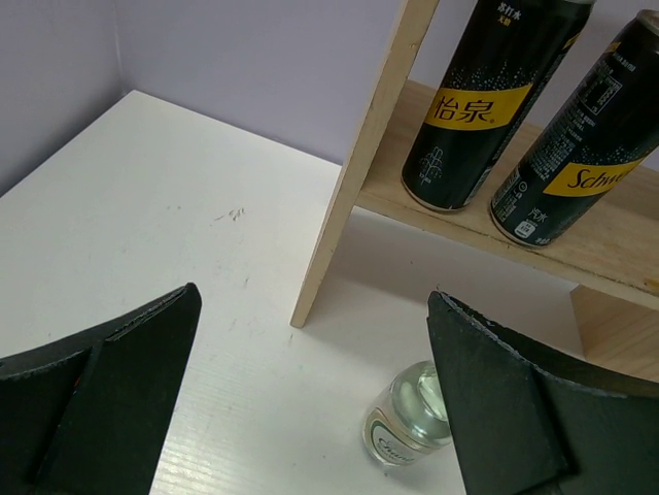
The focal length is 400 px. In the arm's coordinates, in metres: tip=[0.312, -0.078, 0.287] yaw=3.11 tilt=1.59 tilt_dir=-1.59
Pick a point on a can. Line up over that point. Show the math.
Can: at (602, 133)
Spot straight below the gripper: (237, 466)
Offset right in the image ≈ 0.153 m
Offset up in the image ≈ 0.115 m
Image right, in the arm's axes = (cos(yaw), sin(yaw)) = (cos(3.11), sin(3.11)) = (-1.000, 0.032)
Image up, in the arm's axes = (-sin(yaw), cos(yaw)) = (-0.032, -1.000)
Move = offset right × image right + offset up × image up = 0.153 × (-1.000, 0.032) + 0.115 × (-0.032, -1.000) = (-0.157, -0.110) m
New position = tip + move = (0.312, -0.078) + (-0.157, -0.110) = (0.155, -0.188) m
Distance to move = √((-0.157)² + (-0.110)²) = 0.192 m
Lined up before moving (within 0.02 m)? 0.192 ≥ 0.02, so no
